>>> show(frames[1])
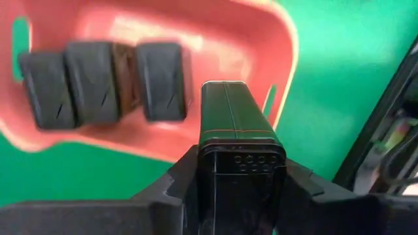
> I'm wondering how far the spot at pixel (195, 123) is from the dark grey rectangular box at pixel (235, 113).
Roughly 0.14 meters.
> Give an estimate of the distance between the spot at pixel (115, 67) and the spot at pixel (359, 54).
Somewhere around 0.24 meters.
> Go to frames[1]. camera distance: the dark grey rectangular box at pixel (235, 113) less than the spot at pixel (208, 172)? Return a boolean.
False
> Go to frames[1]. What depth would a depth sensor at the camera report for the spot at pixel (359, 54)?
Close to 0.22 meters.
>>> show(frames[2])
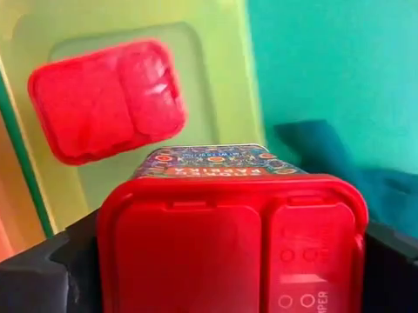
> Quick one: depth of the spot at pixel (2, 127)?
It's about 0.17 meters away.
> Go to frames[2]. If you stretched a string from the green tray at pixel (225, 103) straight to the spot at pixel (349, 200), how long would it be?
I'd say 0.17 meters.
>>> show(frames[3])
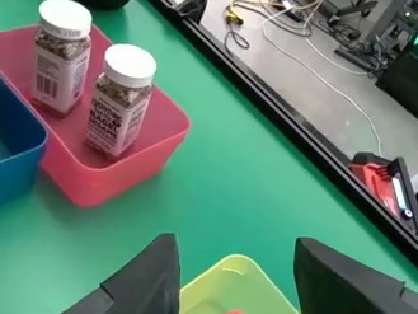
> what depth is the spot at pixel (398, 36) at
It's about 2.83 meters away.
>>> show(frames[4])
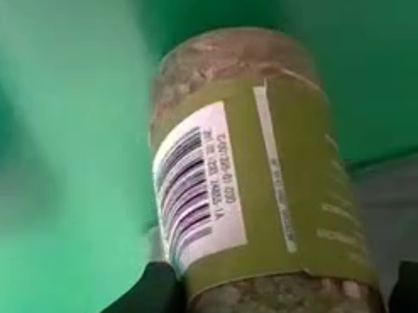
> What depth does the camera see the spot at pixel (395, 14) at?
Close to 0.15 meters.
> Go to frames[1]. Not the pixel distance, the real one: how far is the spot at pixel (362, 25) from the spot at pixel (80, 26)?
roughly 0.28 meters
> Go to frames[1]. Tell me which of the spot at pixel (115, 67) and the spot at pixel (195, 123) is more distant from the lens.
That would be the spot at pixel (195, 123).
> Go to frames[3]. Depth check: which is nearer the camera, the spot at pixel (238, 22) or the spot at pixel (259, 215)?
the spot at pixel (259, 215)
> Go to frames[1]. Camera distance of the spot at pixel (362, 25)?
That's 0.21 meters.
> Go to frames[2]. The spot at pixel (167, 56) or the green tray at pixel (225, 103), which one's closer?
Should be the spot at pixel (167, 56).
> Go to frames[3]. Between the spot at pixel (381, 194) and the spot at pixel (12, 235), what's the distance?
1.20 meters
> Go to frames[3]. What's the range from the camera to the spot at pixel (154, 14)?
Close to 0.64 meters.
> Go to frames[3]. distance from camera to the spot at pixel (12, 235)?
It's 0.33 meters away.
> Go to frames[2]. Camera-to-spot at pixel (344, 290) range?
Roughly 0.07 meters from the viewpoint.
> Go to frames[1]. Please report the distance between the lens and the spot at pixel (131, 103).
Estimated at 0.18 meters.
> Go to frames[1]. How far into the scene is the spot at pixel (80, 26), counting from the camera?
About 0.20 meters from the camera.
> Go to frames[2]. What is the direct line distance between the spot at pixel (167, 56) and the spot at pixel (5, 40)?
Close to 0.13 meters.
